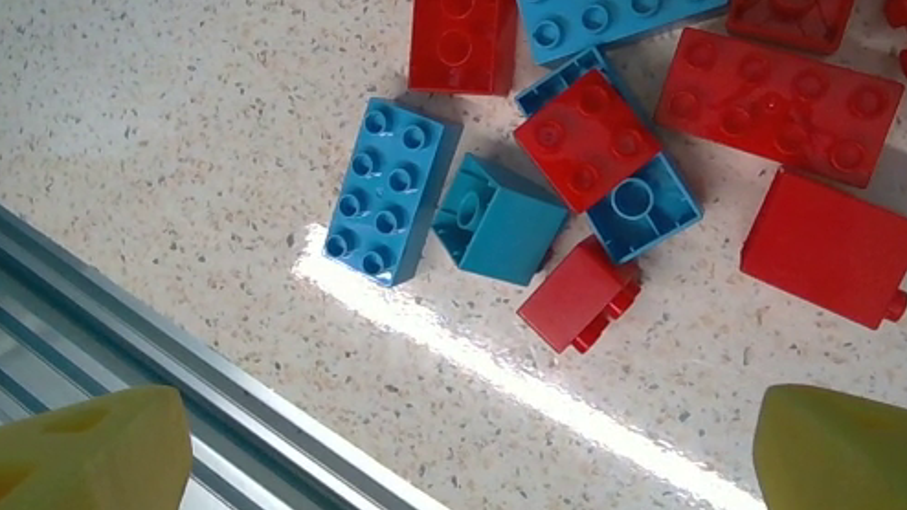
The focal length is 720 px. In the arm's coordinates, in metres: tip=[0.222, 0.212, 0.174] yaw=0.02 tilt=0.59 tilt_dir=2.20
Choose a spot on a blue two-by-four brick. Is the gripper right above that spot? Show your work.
Blue two-by-four brick: pixel (391, 189)
Going straight down, the gripper lands at: (631, 268)
Error right in the image ≈ -0.083 m
Error up in the image ≈ 0.025 m
Image right, in the arm's axes = (cos(yaw), sin(yaw)) = (cos(0.02), sin(0.02)) = (1.000, 0.020)
Image up, in the arm's axes = (-sin(yaw), cos(yaw)) = (-0.020, 1.000)
Move = error right · image right + error up · image up = -0.083 · (1.000, 0.020) + 0.025 · (-0.020, 1.000) = (-0.084, 0.023) m
Target = tip + move = (0.222, 0.212) + (-0.084, 0.023) = (0.138, 0.235) m
Distance to move = √((-0.084)² + 0.023²) = 0.087 m
Lined up (within 0.02 m)? 0.087 ≥ 0.02, so no
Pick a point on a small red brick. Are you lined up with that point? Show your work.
Small red brick: pixel (601, 294)
Going straight down, the gripper lands at: (631, 268)
Error right in the image ≈ -0.008 m
Error up in the image ≈ -0.008 m
Image right, in the arm's axes = (cos(yaw), sin(yaw)) = (cos(0.02), sin(0.02)) = (1.000, 0.020)
Image up, in the arm's axes = (-sin(yaw), cos(yaw)) = (-0.020, 1.000)
Move = error right · image right + error up · image up = -0.008 · (1.000, 0.020) + (-0.008) · (-0.020, 1.000) = (-0.008, -0.008) m
Target = tip + move = (0.222, 0.212) + (-0.008, -0.008) = (0.214, 0.204) m
Distance to move = √((-0.008)² + (-0.008)²) = 0.011 m
Lined up (within 0.02 m)? 0.011 < 0.02, so yes
